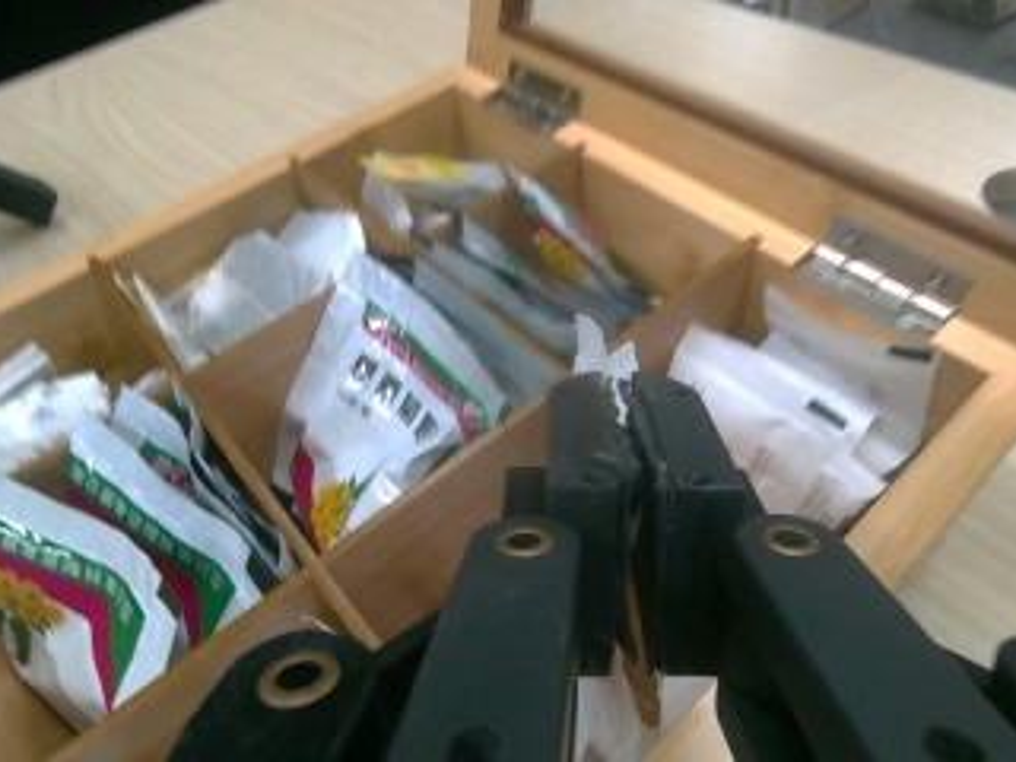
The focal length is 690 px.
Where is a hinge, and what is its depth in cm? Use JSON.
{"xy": [541, 103], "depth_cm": 24.4}
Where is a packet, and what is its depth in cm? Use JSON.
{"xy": [395, 395], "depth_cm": 18.2}
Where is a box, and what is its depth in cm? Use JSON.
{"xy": [712, 239], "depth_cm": 20.0}
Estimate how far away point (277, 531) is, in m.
0.143
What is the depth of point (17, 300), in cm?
19.8
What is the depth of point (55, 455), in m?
0.159
